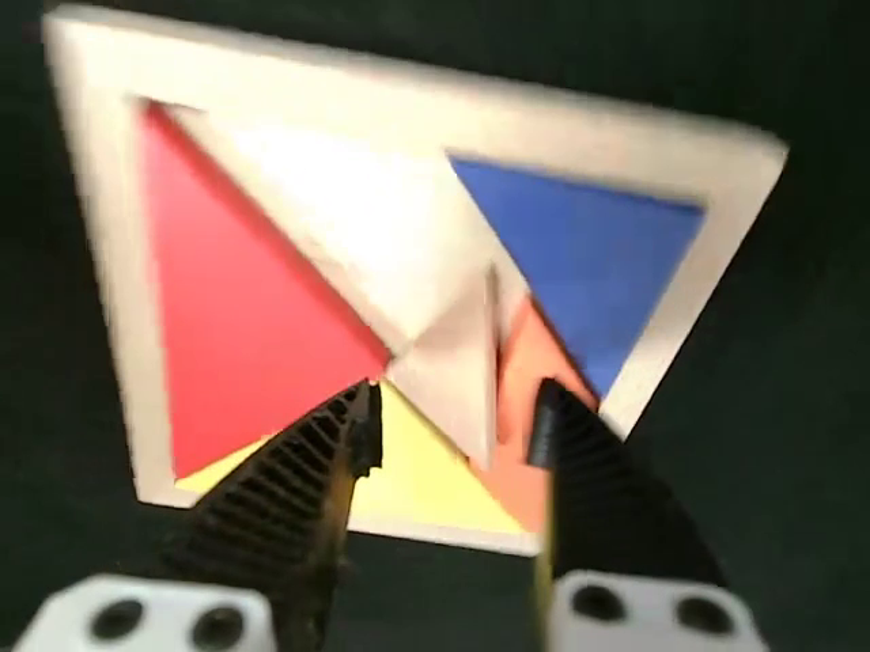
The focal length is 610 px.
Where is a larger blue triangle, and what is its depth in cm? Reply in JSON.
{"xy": [583, 265], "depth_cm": 12.4}
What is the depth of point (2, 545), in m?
0.189
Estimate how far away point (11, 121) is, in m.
0.112
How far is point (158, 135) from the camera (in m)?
0.111
